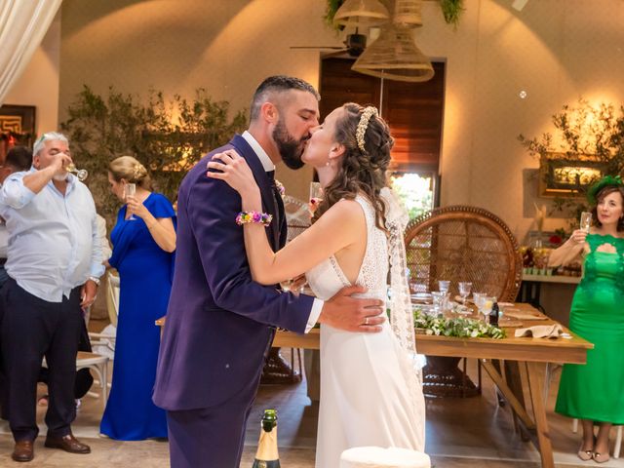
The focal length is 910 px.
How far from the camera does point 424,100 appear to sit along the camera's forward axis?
10.8 m

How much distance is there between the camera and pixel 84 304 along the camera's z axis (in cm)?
504

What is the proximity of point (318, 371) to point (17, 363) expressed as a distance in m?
2.00

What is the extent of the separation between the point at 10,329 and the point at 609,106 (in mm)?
7901

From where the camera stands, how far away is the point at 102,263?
17.8ft

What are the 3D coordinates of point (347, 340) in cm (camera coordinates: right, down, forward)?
(11, 32, 271)

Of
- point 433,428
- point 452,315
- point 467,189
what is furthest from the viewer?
point 467,189

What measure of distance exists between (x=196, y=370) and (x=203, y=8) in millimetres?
9215

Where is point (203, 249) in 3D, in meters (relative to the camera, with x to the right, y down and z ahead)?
(-0.27, 0.04, 2.25)

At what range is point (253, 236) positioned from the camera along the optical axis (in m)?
2.30

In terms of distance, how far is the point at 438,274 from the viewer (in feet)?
21.7

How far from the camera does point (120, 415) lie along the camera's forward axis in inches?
207

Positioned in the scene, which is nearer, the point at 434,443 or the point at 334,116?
the point at 334,116

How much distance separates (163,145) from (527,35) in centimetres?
447

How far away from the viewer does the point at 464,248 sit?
646 centimetres

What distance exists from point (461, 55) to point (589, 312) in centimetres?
582

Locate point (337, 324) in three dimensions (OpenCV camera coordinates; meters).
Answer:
(0.07, 0.26, 2.58)

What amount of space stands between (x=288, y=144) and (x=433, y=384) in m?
4.75

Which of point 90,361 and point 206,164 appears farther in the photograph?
point 90,361

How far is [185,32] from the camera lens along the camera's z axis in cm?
1090

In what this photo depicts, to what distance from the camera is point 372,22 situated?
6691 millimetres

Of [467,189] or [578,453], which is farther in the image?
[467,189]

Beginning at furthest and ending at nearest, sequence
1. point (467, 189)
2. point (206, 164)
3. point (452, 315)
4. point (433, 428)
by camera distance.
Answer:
point (467, 189), point (433, 428), point (452, 315), point (206, 164)
